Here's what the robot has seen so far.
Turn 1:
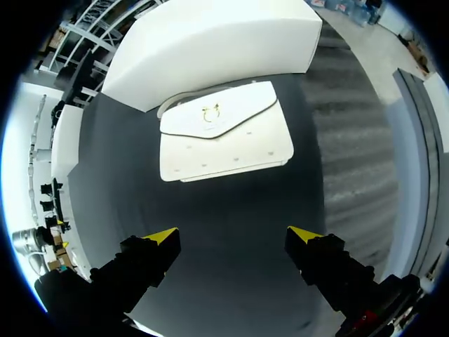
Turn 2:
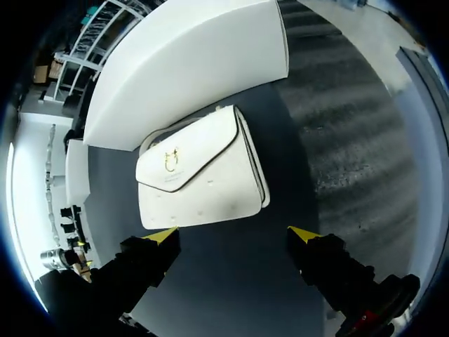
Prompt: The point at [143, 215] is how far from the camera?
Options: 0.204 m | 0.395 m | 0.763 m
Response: 0.204 m

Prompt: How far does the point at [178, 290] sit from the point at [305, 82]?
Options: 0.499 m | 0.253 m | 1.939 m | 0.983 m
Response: 0.499 m

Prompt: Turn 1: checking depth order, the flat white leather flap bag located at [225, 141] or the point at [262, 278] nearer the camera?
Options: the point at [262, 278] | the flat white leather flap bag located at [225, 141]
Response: the flat white leather flap bag located at [225, 141]

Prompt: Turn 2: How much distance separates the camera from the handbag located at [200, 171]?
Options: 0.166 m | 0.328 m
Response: 0.166 m

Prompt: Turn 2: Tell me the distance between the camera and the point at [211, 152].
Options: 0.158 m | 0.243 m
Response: 0.158 m

